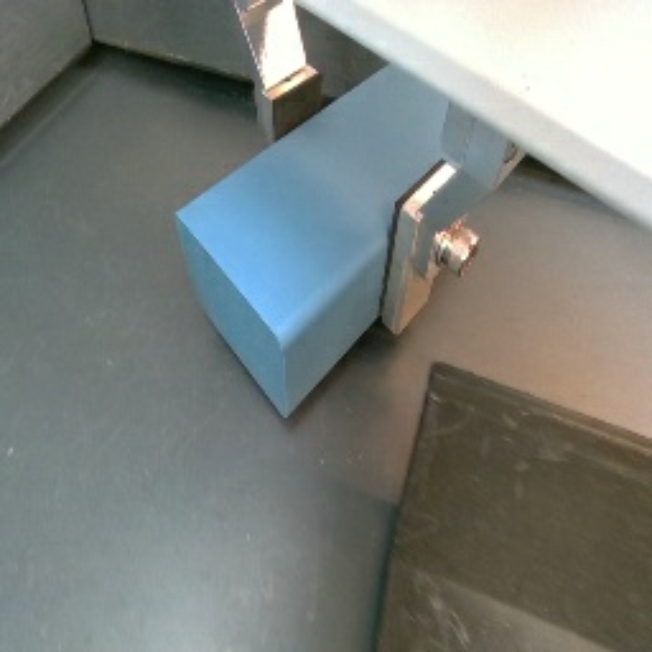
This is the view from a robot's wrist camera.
* **the spot at column 528, row 220 compared to the spot at column 449, row 306, nearer:** The spot at column 449, row 306.
* **the spot at column 36, row 210 distance from lens:** 172 millimetres.
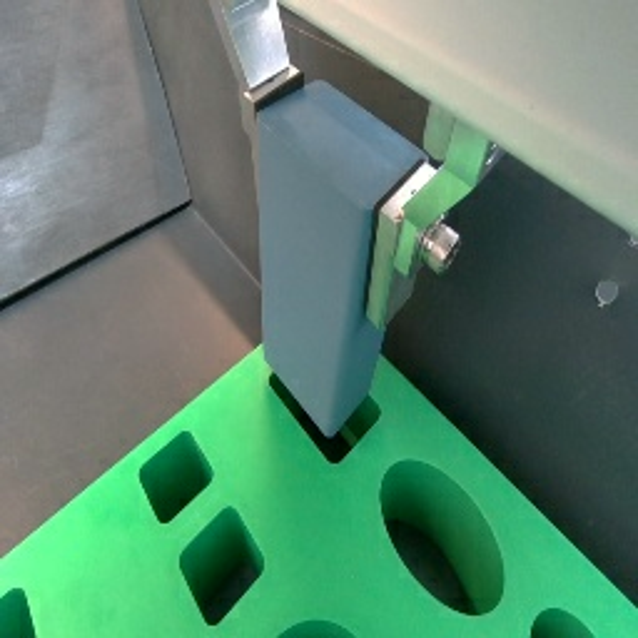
* **the spot at column 549, row 514 compared to the spot at column 330, row 203, nearer:** The spot at column 330, row 203.
* **the spot at column 457, row 522 distance from lens:** 184 millimetres.
